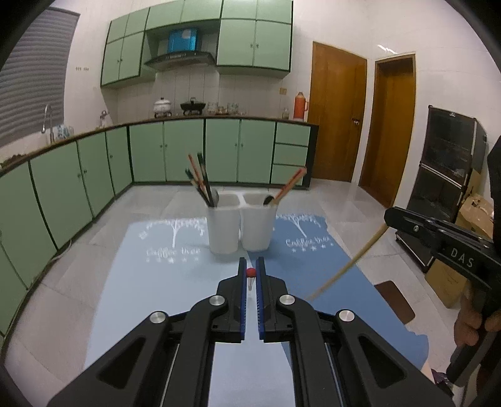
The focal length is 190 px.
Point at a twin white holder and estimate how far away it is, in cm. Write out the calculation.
Location: (239, 225)
Edge pixels: (207, 223), (274, 223)
Size in pixels = 274 - 207 = 67 px
True size ≈ 14.4 cm
Distance from the camera = focal length * true size / size in pixels = 190 * 14.4 / 67 = 40.8 cm
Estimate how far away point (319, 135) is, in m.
2.391
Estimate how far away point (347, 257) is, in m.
0.441
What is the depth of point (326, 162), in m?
2.588
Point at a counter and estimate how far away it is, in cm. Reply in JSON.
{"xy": [125, 281], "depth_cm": 31.7}
